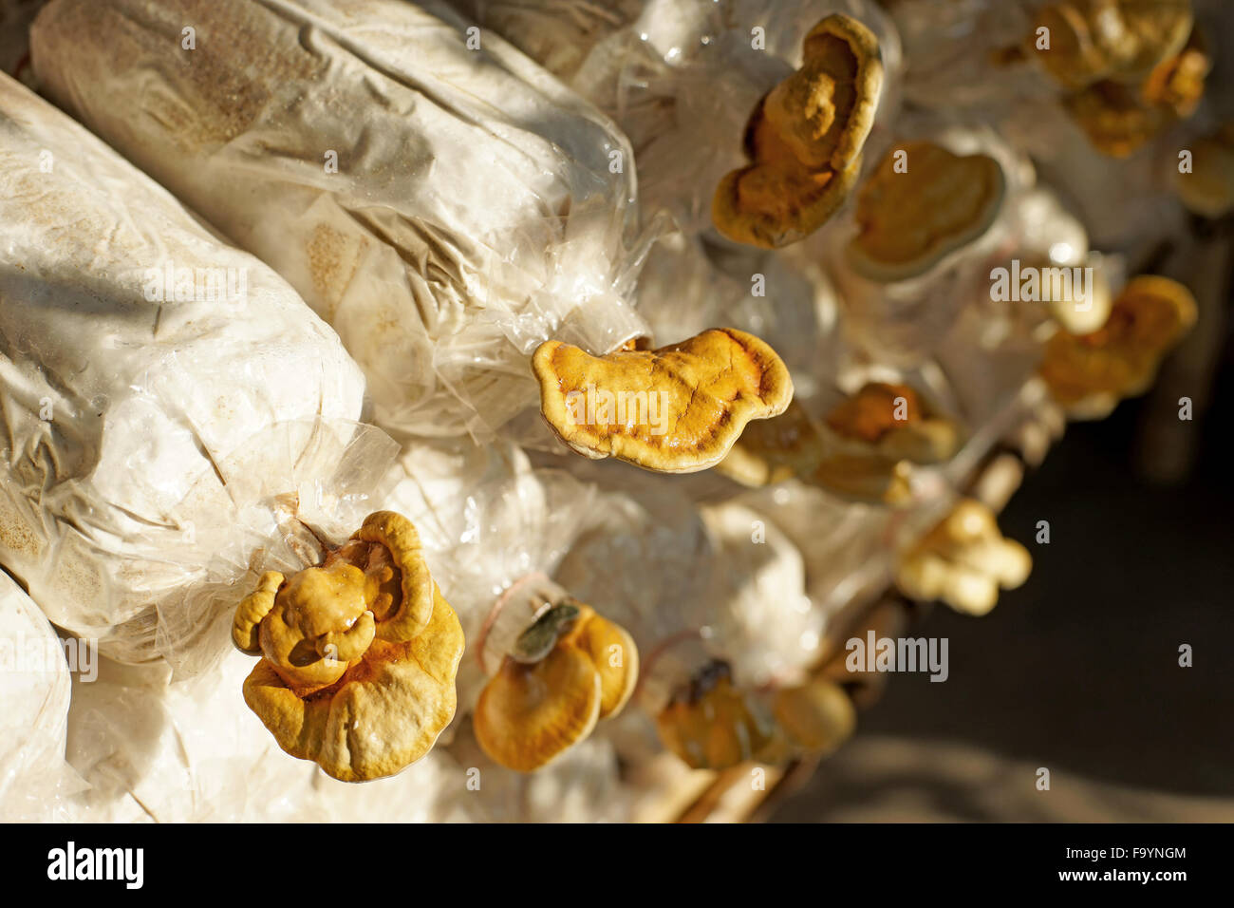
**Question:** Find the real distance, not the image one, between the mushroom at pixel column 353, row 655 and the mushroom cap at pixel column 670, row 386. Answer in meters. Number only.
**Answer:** 0.155

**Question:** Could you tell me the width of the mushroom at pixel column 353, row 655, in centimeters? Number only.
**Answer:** 8.2

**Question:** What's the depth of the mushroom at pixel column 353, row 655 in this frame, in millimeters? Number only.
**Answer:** 596

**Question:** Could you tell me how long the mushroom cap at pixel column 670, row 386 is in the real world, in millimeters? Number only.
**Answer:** 94

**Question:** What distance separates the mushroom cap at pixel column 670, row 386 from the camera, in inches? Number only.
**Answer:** 24.7

